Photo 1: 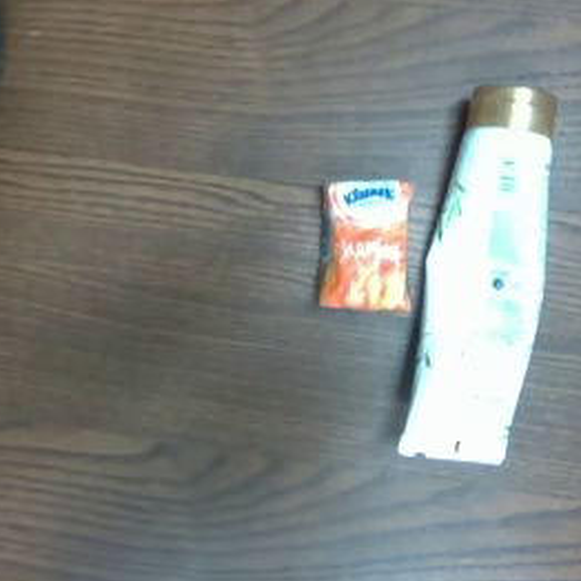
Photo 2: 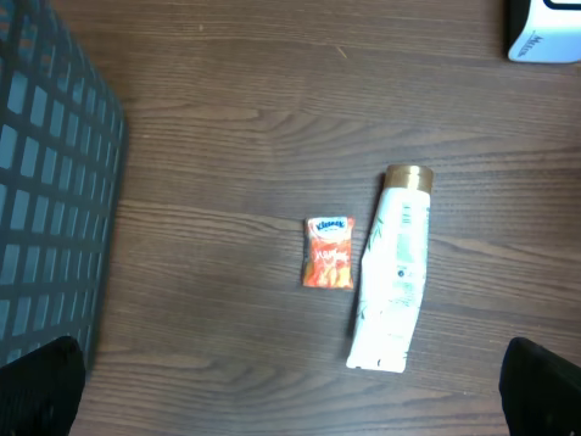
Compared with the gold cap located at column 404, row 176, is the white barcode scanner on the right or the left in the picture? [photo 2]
right

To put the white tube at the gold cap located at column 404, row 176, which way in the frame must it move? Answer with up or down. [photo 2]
up

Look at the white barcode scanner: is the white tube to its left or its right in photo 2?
left

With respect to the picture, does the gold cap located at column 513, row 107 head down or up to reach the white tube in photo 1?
down

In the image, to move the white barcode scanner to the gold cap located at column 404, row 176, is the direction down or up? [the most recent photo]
down

